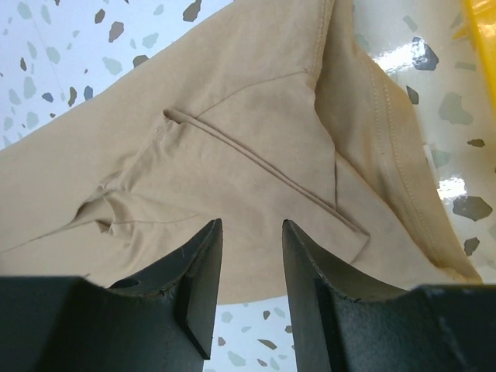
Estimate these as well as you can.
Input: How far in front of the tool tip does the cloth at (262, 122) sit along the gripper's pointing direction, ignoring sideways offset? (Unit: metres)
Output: around 0.103 m
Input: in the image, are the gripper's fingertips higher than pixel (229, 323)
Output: yes
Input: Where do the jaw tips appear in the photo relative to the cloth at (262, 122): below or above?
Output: below
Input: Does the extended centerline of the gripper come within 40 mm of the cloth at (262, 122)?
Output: yes
